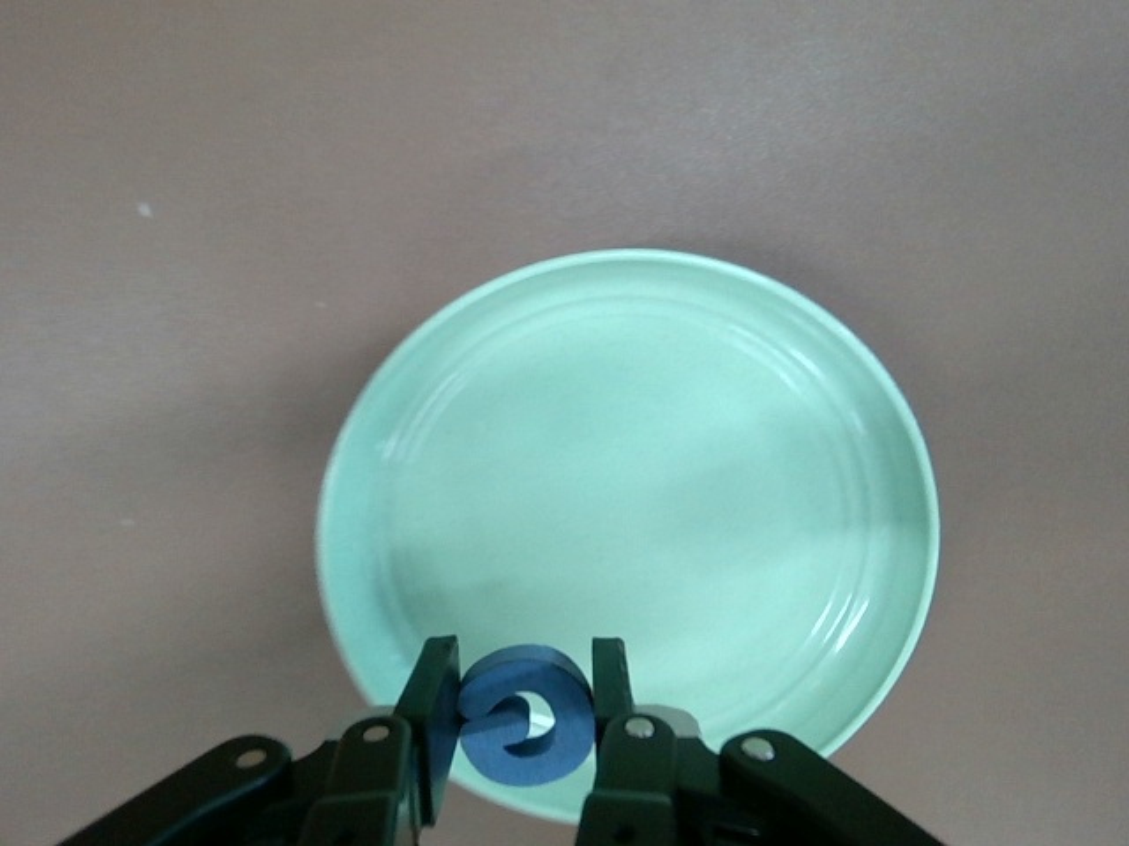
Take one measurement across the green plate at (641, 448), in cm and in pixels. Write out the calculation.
True size ~ 19.1 cm
Edge pixels: (333, 452), (936, 531)
Apparent size = sqrt((936 - 333)**2 + (531 - 452)**2) = 608 px
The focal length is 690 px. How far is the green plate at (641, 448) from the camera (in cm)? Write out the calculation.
Distance = focal length * true size / apparent size = 690 * 19.1 / 608 = 21.7 cm
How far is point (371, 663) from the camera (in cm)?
22.8
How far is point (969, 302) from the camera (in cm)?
22.5
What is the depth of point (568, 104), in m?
0.213
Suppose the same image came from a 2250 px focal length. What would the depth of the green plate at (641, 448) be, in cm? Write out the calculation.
Distance = focal length * true size / apparent size = 2250 * 19.1 / 608 = 70.7 cm
